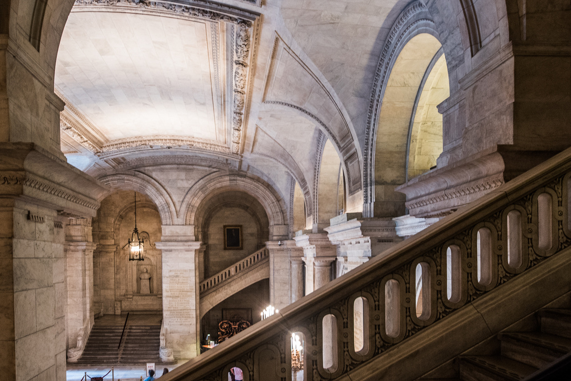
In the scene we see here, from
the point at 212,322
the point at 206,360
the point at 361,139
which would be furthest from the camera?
the point at 212,322

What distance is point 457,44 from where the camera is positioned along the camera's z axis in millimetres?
4304

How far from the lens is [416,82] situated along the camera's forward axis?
7.39 m

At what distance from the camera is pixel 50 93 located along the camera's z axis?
382cm

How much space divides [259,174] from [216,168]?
1.53 m

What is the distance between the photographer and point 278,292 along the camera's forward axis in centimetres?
1816

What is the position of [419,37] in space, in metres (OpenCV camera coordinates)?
(1.64, -1.88, 6.51)

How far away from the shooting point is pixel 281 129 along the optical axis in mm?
12098

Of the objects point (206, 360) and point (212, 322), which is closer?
point (206, 360)

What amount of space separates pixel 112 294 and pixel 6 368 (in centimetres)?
1981

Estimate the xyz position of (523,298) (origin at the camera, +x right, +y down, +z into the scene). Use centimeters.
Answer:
(129, 58, 301)

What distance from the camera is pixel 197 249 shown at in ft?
60.5

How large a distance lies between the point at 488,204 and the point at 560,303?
0.69 meters

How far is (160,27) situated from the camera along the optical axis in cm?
791

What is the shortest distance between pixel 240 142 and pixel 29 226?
11.3 meters

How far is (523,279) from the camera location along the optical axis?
119 inches

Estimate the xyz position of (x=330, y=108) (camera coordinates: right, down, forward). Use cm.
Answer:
(73, -135, 872)

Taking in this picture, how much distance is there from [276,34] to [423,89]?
2224mm

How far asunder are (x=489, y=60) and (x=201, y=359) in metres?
2.79

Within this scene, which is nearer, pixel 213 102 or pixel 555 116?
pixel 555 116

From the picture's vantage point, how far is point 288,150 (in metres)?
13.1

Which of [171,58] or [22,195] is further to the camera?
[171,58]

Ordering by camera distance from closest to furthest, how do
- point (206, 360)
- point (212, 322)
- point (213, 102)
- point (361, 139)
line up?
point (206, 360)
point (361, 139)
point (213, 102)
point (212, 322)
